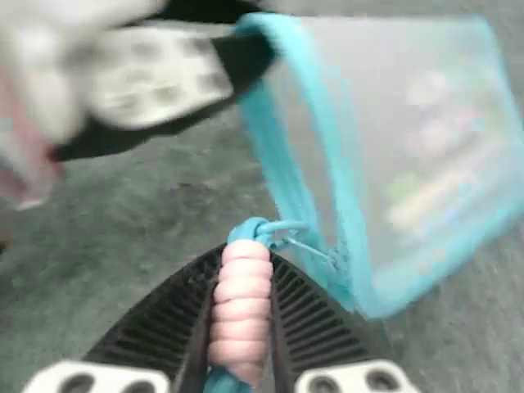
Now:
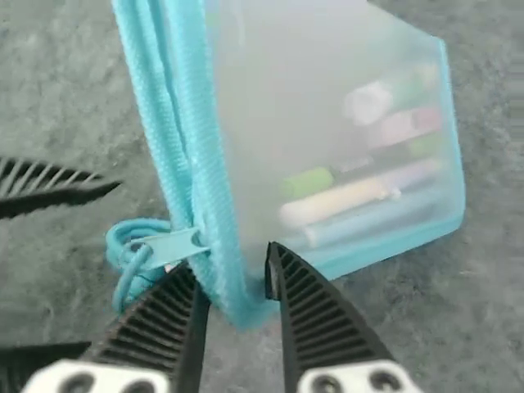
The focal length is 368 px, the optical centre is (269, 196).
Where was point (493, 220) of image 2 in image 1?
out of view
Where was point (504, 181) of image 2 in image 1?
out of view
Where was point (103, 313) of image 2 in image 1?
[197, 244]
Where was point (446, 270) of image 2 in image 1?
[504, 332]
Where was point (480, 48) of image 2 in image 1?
out of view
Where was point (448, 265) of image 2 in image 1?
[507, 328]
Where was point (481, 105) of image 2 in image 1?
out of view
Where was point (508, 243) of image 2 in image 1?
out of view
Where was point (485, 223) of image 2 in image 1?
out of view
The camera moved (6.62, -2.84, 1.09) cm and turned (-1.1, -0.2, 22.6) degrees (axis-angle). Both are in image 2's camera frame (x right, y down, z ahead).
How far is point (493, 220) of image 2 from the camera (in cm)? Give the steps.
Same point in image 1: out of view, so can't triangulate
Depth by eye: about 24.4 cm
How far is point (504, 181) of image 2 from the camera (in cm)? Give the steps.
Same point in image 1: out of view, so can't triangulate
Depth by eye: about 25.2 cm
